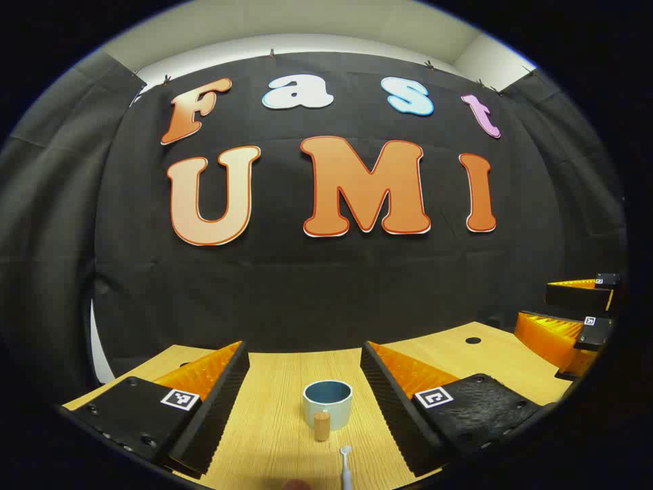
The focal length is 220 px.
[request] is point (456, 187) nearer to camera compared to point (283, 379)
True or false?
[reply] false
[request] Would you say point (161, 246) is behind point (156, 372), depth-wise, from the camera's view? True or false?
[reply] true
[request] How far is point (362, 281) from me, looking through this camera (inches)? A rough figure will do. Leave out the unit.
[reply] 27
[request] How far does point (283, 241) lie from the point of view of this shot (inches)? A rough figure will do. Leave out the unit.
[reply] 26
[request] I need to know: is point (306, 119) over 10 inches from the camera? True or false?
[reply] true
